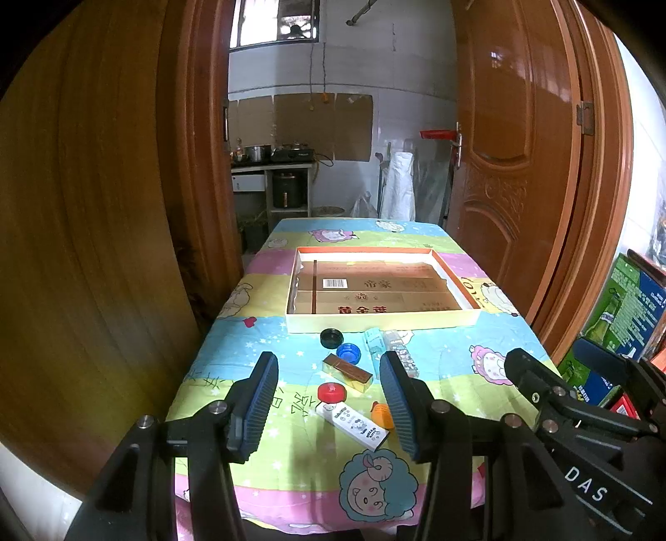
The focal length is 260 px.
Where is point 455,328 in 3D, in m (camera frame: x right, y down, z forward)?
(0.194, 0.059, 0.360)

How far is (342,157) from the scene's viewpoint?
2.111 meters

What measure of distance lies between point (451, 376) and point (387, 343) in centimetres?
9.5

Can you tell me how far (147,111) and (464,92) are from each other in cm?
136.1

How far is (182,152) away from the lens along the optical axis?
0.270 meters

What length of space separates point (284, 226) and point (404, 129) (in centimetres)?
196.2

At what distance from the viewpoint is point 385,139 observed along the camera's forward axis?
202.4 centimetres

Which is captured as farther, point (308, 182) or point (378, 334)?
point (308, 182)

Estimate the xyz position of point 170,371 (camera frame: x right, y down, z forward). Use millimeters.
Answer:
(-196, 99, 260)

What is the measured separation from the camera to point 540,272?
57.0 centimetres

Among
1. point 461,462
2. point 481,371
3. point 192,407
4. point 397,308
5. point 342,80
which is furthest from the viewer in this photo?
point 342,80

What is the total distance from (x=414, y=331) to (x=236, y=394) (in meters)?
0.316

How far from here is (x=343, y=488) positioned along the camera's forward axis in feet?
0.580

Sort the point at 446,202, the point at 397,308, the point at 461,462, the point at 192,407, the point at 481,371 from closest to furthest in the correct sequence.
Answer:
the point at 461,462 → the point at 192,407 → the point at 481,371 → the point at 397,308 → the point at 446,202

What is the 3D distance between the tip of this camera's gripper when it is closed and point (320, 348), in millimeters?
206

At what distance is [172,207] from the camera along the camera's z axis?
0.307 meters

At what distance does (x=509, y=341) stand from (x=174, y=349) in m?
0.487

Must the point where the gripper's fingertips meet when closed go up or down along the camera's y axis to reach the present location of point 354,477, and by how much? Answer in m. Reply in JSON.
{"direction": "down", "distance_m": 0.135}

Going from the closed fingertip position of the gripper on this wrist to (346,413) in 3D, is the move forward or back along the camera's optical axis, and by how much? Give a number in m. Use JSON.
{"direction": "forward", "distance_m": 0.109}

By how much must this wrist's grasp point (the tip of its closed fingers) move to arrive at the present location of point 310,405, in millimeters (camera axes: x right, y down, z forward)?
(-21, 89, 126)

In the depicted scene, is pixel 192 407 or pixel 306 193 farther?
pixel 306 193

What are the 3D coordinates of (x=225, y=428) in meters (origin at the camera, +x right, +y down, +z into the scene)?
(-0.033, 0.044, 0.068)

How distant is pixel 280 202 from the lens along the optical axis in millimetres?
1922

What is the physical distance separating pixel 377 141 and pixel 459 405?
2358 mm

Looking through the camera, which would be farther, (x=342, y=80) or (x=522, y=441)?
(x=342, y=80)

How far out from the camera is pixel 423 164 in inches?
73.53

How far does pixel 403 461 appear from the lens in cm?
19.7
